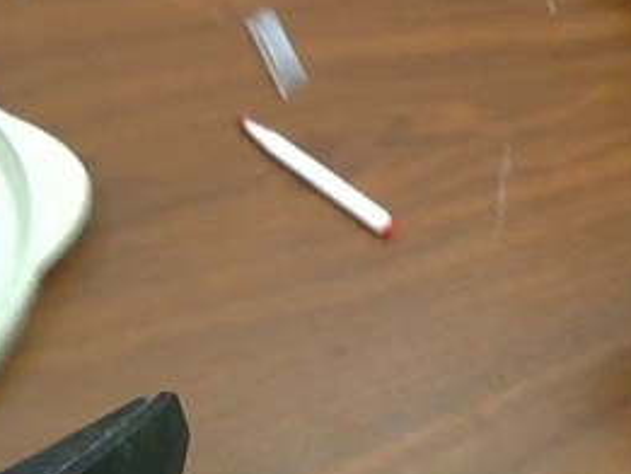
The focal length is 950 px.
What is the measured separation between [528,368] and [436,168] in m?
0.11

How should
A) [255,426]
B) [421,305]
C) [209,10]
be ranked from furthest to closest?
[209,10] → [421,305] → [255,426]

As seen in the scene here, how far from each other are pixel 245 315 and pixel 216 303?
0.51 inches

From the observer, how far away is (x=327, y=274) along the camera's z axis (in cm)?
42.3

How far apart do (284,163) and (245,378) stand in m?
0.10

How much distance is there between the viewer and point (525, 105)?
1.570 ft

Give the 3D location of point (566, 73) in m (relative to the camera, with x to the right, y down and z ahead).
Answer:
(0.134, -0.087, 0.491)

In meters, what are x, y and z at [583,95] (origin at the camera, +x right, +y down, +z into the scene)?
(0.142, -0.075, 0.486)

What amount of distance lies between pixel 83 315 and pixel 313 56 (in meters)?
0.17

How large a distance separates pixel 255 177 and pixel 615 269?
0.18 metres

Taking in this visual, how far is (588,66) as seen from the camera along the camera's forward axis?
0.50m

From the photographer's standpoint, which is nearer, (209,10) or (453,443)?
(453,443)

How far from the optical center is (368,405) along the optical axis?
39.9cm

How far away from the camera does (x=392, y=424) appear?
39.6 centimetres

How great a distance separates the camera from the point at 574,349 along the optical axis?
0.42m

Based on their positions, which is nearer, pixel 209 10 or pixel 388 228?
pixel 388 228

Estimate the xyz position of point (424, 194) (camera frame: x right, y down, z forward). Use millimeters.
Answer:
(52, -20, 447)

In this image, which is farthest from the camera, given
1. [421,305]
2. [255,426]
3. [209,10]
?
[209,10]

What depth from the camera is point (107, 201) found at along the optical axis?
0.42m

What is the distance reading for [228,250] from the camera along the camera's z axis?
422mm

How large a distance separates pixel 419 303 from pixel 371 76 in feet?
0.40

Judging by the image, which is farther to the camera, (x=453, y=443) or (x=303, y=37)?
(x=303, y=37)

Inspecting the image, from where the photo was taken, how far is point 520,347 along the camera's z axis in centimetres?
41.9
